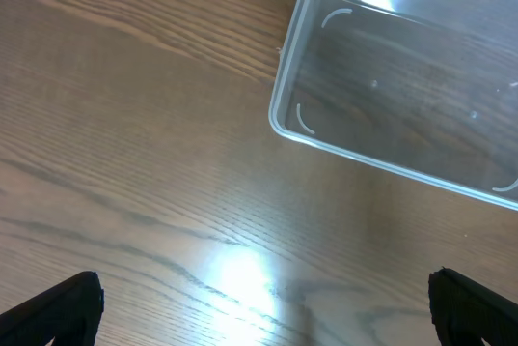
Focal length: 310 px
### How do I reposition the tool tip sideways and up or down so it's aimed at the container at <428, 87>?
6.8 in right and 0.2 in up to line up with the container.

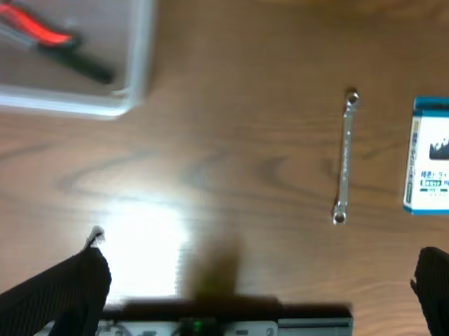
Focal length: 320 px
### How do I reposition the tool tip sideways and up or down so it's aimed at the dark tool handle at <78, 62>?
7.8 in left and 0.8 in up to line up with the dark tool handle at <78, 62>.

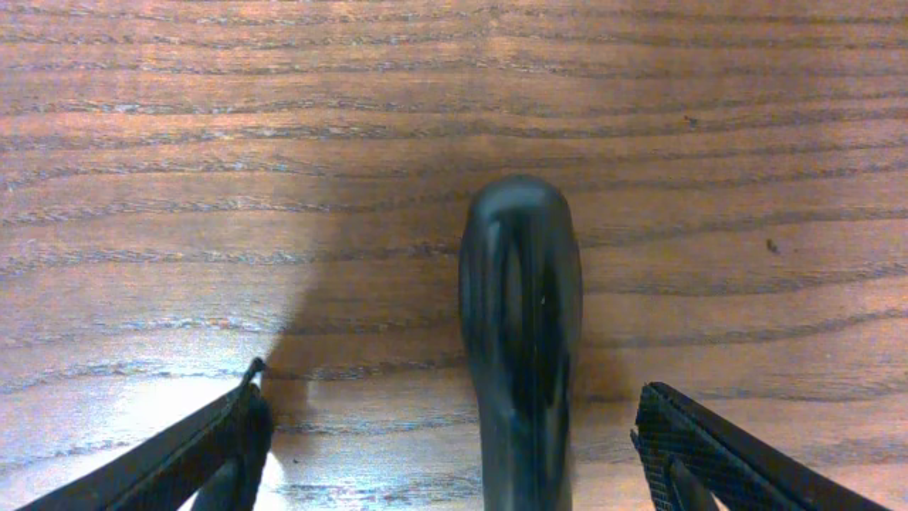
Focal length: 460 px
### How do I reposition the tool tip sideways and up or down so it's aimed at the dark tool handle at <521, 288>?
0.5 in right and 1.2 in up to line up with the dark tool handle at <521, 288>.

